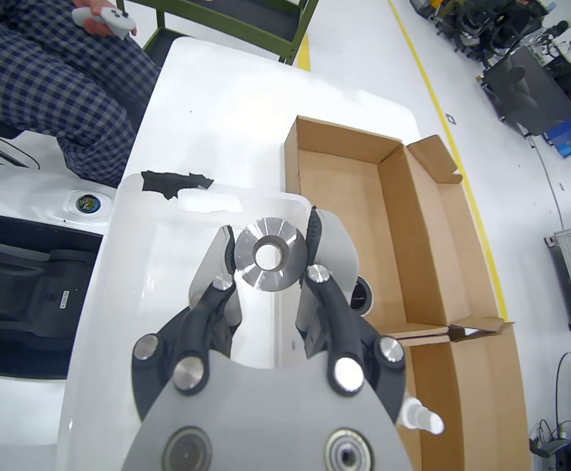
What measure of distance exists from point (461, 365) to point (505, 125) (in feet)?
11.46

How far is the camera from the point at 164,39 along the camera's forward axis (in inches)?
37.86

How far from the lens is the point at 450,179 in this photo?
484mm

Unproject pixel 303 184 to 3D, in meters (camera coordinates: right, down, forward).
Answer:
(0.041, -0.071, 0.367)

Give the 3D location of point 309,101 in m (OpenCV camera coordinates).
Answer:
(0.064, -0.265, 0.444)

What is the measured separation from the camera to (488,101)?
2.39 m

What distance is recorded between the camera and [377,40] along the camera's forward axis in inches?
76.48

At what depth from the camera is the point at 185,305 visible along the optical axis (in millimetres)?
261

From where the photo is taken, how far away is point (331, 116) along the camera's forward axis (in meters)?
0.45

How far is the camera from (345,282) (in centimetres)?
9.8

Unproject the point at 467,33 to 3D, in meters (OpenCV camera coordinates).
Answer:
(2.658, -2.716, 2.614)

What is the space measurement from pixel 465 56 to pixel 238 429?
4584mm

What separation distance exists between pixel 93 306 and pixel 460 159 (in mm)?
2308

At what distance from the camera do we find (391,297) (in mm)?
341

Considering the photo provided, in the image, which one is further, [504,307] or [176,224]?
[504,307]

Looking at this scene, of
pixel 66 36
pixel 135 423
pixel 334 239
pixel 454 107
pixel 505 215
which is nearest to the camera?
pixel 334 239

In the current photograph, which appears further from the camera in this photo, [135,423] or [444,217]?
[444,217]

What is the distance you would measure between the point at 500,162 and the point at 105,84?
9.686 ft

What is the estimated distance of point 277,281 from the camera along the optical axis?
0.11 m

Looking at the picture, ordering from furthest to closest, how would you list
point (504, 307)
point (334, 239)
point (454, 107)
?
point (454, 107), point (504, 307), point (334, 239)

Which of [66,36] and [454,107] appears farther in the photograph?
[454,107]

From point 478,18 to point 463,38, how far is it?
0.29m

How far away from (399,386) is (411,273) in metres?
0.33
